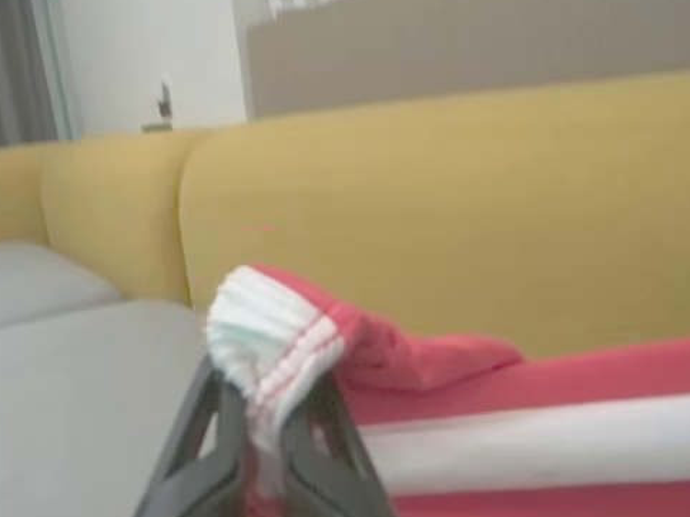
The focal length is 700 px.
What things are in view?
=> In view are a sofa with yellow backrests and grey seats, a red and white garment, a gripper, a wall, and what looks like a white door with a handle.
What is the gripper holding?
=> The gripper is holding the white ribbed end of a red and white piece of fabric.
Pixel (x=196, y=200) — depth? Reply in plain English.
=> Pixel (x=196, y=200) lies at roughly 1334 mm from the camera.
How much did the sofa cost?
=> I can't tell the sofa's price from the photo.
